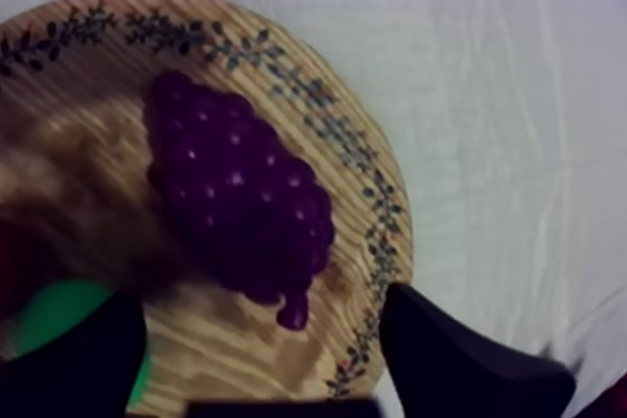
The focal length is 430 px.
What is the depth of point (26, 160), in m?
0.198
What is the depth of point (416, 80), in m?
0.250
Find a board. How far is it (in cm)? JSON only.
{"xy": [25, 121], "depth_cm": 19.2}
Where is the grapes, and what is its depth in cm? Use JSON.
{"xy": [241, 200], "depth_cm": 18.3}
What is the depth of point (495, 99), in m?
0.271
